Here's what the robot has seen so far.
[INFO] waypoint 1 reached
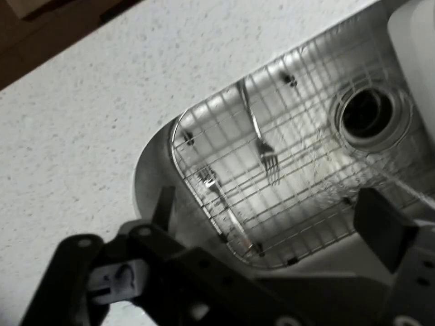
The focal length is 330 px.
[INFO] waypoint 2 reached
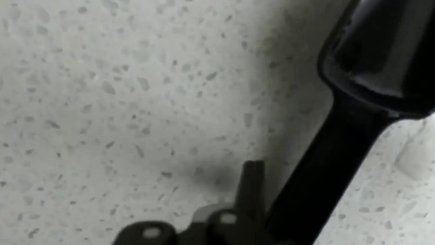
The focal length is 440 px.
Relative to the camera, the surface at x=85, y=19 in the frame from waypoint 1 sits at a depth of 116.4 cm.
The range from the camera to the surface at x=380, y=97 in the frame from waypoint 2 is 13.3 cm.
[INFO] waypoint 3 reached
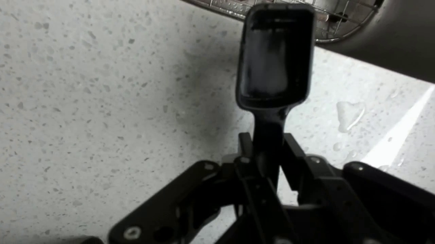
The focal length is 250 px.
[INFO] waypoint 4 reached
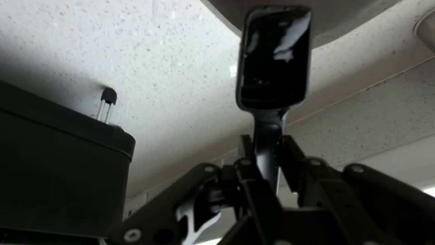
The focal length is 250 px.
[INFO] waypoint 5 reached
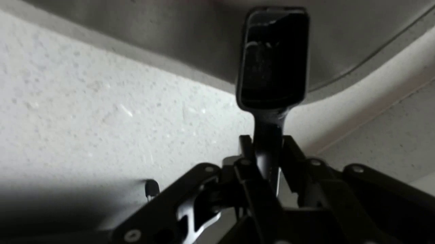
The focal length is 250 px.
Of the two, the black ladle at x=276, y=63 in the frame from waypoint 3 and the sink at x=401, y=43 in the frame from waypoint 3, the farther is the sink.
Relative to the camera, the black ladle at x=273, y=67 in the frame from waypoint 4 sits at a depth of 13.3 cm.
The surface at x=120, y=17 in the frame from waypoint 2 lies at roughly 15.0 cm from the camera.
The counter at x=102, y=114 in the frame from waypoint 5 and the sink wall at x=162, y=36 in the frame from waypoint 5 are 9.2 cm apart.
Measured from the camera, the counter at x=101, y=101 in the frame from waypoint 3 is 16.0 cm away.
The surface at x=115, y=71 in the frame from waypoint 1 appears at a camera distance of 29.4 cm.
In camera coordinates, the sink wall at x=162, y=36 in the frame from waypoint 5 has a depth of 17.7 cm.
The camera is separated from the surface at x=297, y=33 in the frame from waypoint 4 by 12.7 cm.
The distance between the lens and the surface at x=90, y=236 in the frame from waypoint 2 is 17.8 cm.
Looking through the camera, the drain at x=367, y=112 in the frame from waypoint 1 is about 59.7 cm away.
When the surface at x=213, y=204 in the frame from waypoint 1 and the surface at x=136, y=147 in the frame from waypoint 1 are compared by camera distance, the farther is the surface at x=213, y=204 in the frame from waypoint 1.
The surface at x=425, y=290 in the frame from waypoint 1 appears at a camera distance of 8.4 cm.
